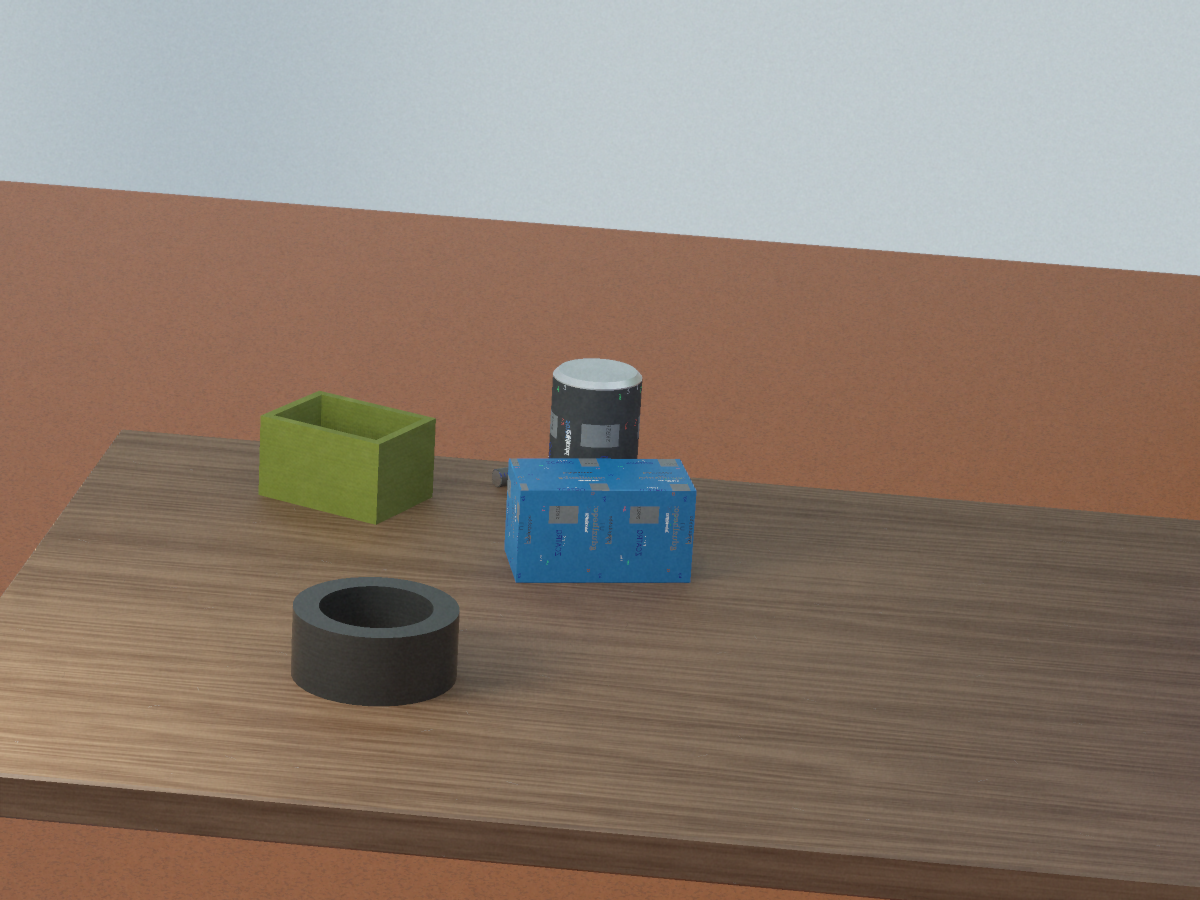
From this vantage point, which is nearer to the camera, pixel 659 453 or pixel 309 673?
pixel 309 673

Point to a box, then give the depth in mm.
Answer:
(599, 520), 2538 mm

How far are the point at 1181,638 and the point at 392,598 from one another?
564 millimetres

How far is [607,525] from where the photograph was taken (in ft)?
8.333

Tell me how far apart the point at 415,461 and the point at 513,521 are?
14.6 centimetres

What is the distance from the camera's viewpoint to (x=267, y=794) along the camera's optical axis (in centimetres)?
217.9

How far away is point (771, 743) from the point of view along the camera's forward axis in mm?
2297

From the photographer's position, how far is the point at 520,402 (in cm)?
600.6

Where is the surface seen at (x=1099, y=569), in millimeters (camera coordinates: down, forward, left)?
(89, 2639, -370)

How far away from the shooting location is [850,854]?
2.148 meters

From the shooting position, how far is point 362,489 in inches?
103.98

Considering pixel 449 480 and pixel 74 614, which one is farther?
pixel 449 480

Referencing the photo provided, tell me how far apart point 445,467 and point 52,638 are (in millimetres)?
465

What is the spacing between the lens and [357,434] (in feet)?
8.923

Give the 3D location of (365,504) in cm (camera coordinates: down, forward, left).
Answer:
(4.0, 264.3, 17.4)

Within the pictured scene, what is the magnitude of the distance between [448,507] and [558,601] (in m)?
0.203

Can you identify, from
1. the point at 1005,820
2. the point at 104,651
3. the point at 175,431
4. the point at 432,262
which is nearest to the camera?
the point at 1005,820

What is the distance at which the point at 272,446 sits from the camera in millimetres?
2673
